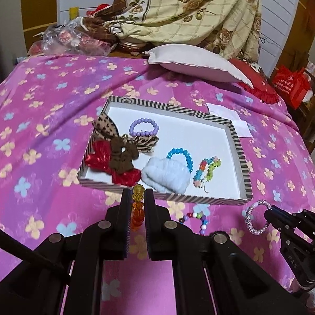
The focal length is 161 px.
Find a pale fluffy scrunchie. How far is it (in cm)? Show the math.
Position in the image: (166, 177)
Edges: (141, 171), (189, 180)
Size in the image = sqrt((189 - 141)^2 + (180 - 171)^2) = 49 px
Actual size ≈ 8.5 cm
Distance from the camera = focal length * actual size / size in the image = 161 * 8.5 / 49 = 27.9 cm
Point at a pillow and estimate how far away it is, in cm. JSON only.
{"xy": [196, 62], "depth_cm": 45.1}
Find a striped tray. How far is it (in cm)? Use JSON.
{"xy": [239, 150], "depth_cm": 32.8}
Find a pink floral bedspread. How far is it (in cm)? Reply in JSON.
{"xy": [34, 123], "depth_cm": 32.2}
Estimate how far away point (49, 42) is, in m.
0.56
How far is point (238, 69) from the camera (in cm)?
48.1
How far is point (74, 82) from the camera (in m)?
0.47
